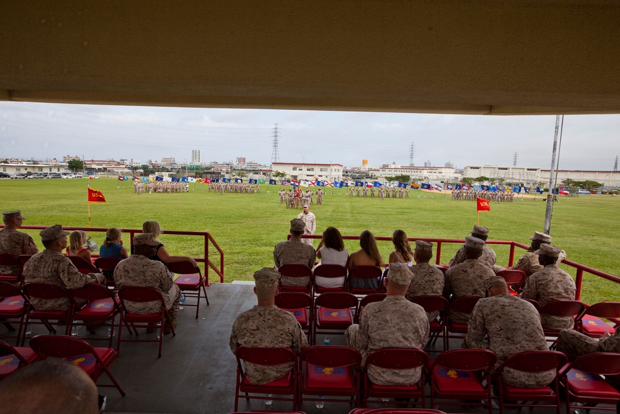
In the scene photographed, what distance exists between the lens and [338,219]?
2028 cm

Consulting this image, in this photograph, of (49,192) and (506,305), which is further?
(49,192)

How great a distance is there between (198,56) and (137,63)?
55 centimetres

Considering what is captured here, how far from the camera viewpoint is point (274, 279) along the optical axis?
2.85m

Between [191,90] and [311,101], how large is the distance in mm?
1798

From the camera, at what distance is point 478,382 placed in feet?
9.64

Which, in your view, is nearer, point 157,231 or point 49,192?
point 157,231

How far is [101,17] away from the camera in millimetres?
2818

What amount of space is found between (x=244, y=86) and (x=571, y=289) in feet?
15.0

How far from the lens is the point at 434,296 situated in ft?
11.9

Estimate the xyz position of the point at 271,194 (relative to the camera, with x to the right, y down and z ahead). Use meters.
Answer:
(-4.67, -1.52, 40.81)

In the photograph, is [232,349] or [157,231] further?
[157,231]

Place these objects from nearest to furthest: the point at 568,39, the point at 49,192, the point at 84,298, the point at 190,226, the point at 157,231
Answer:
the point at 568,39, the point at 84,298, the point at 157,231, the point at 190,226, the point at 49,192

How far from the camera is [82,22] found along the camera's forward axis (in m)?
2.83

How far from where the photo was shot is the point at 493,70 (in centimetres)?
285

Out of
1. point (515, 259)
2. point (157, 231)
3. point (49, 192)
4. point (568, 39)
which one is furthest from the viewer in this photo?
point (49, 192)

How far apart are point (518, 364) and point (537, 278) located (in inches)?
80.0

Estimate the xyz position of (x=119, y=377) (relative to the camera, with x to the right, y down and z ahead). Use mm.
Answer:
(-2006, 1800, 3516)

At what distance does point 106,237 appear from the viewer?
5.69 m

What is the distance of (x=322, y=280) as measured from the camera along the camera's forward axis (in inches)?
201

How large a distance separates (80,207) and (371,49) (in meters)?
26.2

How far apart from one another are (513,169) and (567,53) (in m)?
80.7

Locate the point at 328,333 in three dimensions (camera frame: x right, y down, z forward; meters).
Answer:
(0.23, 1.56, 4.11)
